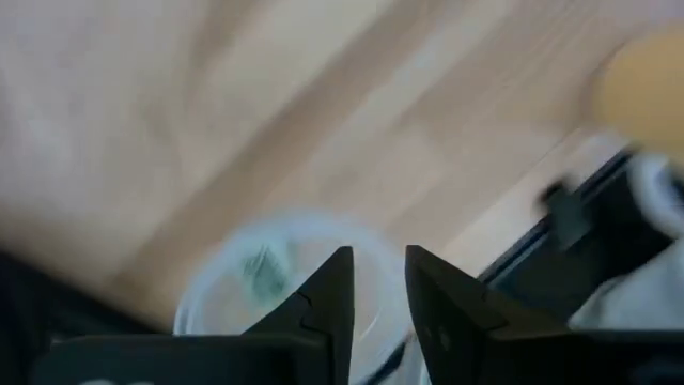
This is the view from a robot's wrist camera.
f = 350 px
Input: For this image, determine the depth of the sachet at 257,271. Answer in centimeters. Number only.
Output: 19.9
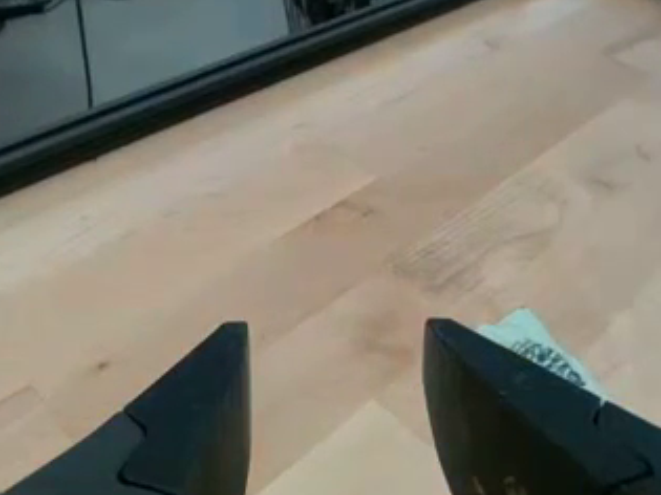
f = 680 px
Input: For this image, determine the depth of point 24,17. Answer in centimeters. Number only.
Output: 221.7
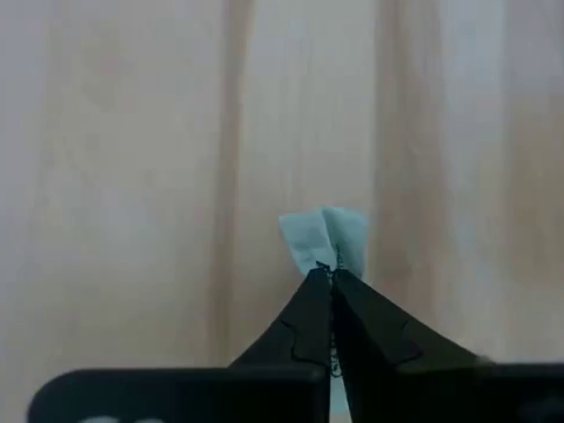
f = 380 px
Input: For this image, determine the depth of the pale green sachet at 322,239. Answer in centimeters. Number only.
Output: 10.7
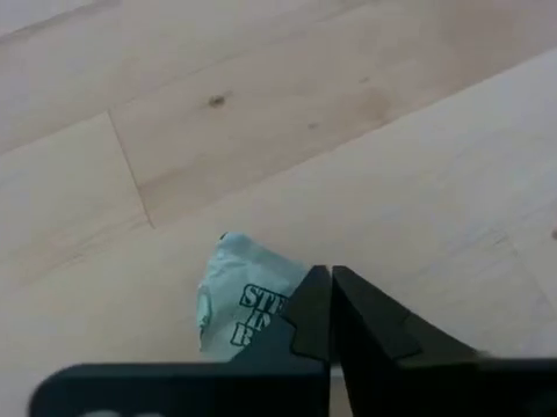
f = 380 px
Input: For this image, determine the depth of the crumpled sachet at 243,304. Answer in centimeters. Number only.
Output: 9.6
